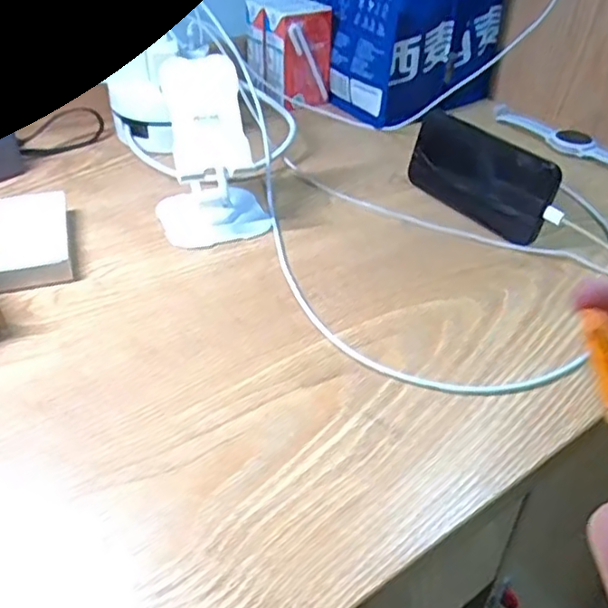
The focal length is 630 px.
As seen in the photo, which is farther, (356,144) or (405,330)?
(356,144)

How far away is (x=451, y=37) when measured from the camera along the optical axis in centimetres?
70.6

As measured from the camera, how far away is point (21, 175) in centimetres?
59.5

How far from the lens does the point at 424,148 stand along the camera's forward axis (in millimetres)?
579

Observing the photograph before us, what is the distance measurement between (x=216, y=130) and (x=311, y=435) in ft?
0.85

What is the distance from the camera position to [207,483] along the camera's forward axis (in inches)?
12.95

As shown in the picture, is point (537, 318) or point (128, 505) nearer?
point (128, 505)

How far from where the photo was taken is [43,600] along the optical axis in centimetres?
28.0

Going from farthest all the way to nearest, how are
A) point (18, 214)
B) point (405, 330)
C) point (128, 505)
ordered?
point (18, 214)
point (405, 330)
point (128, 505)

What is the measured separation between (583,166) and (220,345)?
0.44 metres

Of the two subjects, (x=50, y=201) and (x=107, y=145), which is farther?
(x=107, y=145)

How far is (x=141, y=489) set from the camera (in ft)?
1.07

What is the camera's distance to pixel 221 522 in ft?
1.02

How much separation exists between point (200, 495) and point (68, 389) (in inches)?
4.54

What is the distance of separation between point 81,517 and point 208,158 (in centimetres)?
28.7

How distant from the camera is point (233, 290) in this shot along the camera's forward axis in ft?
1.52

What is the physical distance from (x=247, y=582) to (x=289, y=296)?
0.706ft

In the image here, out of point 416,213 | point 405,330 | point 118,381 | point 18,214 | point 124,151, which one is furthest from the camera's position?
point 124,151

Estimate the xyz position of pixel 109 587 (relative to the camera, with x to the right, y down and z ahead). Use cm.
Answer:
(-8.8, 12.8, 28.4)

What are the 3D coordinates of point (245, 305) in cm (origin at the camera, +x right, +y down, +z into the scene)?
(-4.2, 0.1, 45.0)

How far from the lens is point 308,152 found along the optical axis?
64.9 centimetres

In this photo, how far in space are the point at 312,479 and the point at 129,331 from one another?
0.17m

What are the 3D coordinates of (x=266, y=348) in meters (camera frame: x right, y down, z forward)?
(-0.024, 0.029, 0.412)
